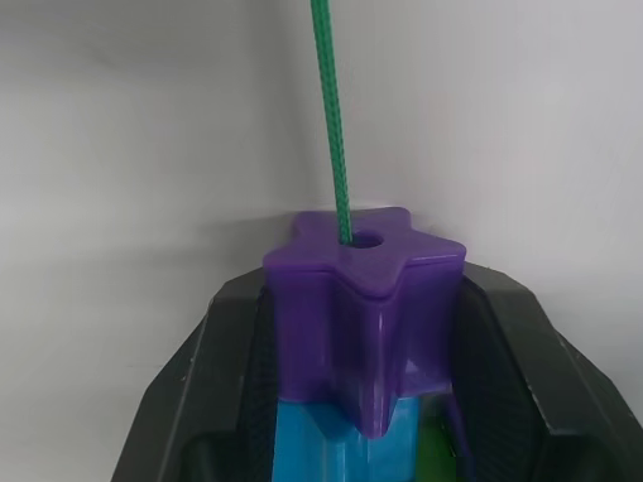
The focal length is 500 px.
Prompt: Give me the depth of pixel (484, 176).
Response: 9.4 centimetres

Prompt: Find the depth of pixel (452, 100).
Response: 8.7 centimetres

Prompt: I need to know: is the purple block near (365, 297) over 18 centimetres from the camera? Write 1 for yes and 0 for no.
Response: 0

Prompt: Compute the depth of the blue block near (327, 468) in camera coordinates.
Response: 9.2 centimetres

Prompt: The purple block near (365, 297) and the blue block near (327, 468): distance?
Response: 3.8 centimetres

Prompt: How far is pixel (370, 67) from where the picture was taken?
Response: 8.5 centimetres

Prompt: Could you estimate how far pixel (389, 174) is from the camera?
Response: 9.4 centimetres

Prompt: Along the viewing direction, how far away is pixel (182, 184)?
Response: 9.5 centimetres

